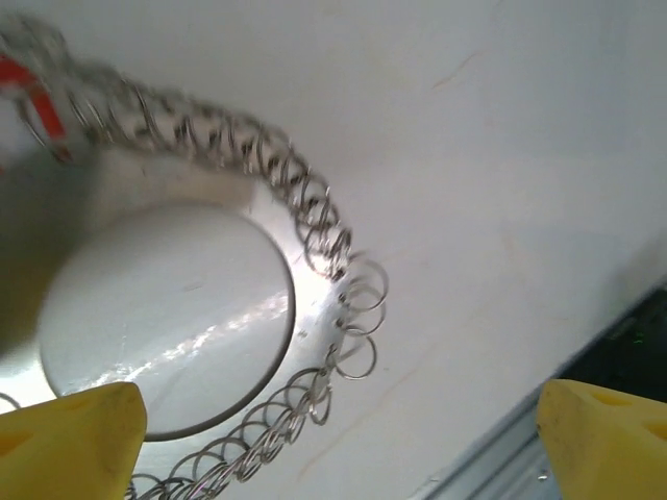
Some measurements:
Input: To line the keys at (360, 313) up vertically with the dark strip at (615, 344) in the picture, must the keys at (360, 313) slide to the left?
Output: No.
Input: If the gripper and the dark strip at (615, 344) were listed in the camera's left-to-right order, would the dark strip at (615, 344) come first?
Output: No.
